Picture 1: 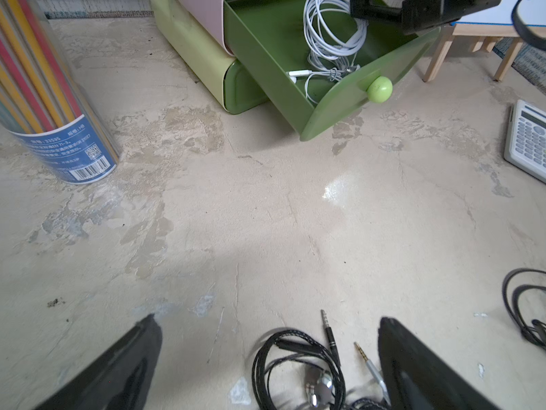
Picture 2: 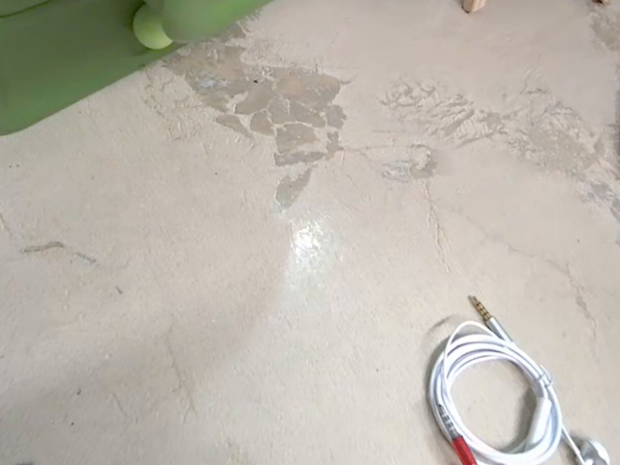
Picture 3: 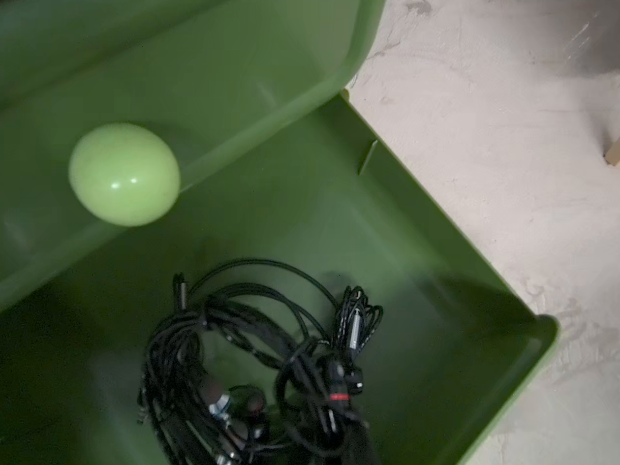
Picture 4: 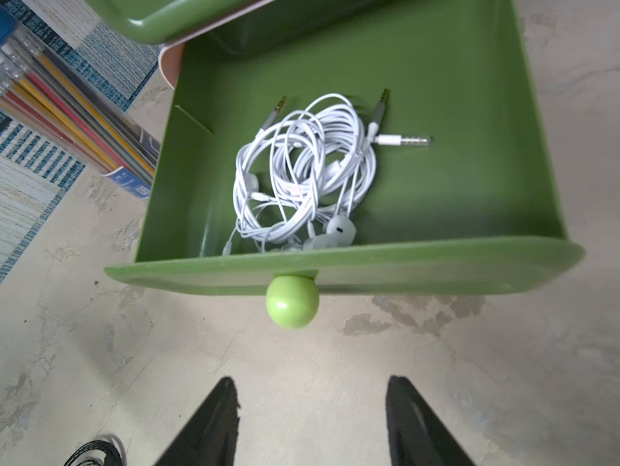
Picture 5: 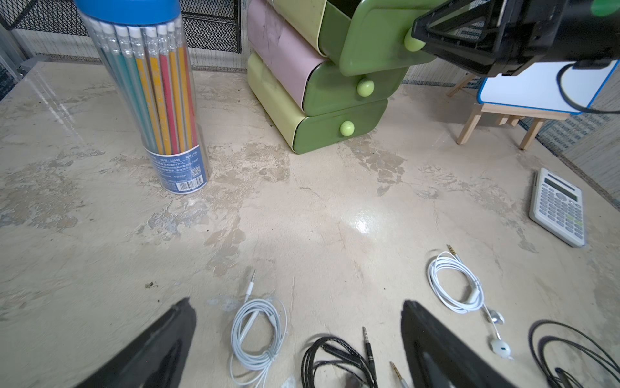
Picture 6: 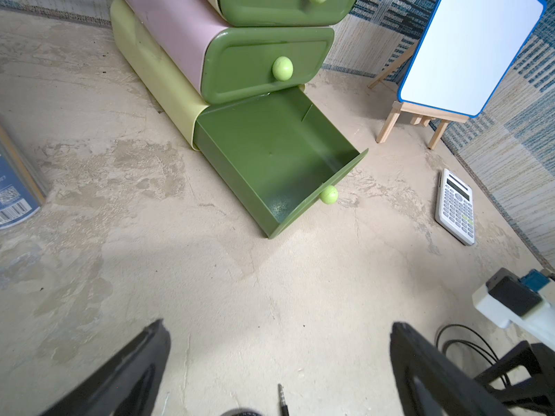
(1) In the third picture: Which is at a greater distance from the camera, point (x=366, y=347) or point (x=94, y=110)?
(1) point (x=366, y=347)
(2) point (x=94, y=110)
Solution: (1) point (x=366, y=347)
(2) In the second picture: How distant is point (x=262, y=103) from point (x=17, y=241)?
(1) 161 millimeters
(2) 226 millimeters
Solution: (1) 161 millimeters
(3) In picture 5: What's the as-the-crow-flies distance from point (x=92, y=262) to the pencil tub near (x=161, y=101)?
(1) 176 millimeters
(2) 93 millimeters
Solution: (1) 176 millimeters
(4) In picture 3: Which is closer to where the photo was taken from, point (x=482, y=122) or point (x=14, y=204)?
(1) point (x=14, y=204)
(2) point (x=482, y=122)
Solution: (1) point (x=14, y=204)
